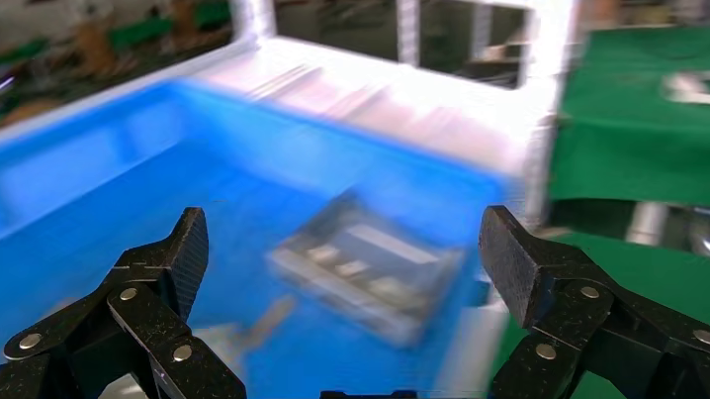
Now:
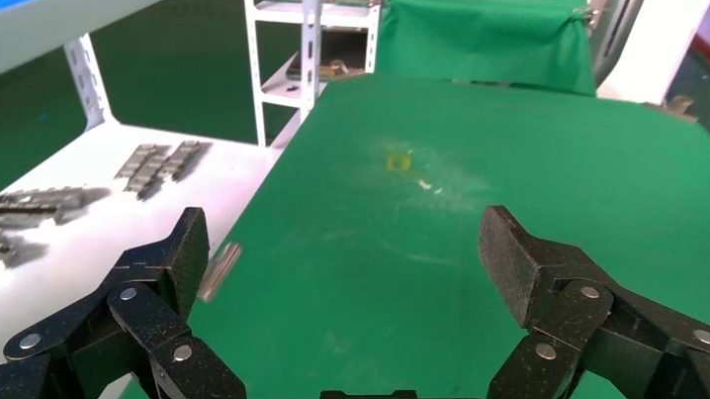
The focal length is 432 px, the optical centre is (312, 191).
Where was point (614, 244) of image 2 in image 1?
out of view
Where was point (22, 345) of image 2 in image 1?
on the gripper
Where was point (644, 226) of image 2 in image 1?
out of view
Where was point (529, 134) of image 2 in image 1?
out of view
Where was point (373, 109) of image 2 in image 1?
hidden
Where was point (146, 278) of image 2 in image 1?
on the gripper
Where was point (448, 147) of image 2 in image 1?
hidden
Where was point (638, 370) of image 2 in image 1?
on the gripper
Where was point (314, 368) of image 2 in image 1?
out of view
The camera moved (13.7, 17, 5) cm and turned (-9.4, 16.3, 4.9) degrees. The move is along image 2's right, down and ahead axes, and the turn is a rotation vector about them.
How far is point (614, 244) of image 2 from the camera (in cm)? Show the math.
In image 1: out of view, so can't triangulate
Depth ~ 50.3 cm
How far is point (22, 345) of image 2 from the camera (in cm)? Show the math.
In image 1: it moves with the camera, so can't triangulate
Depth ~ 9.3 cm
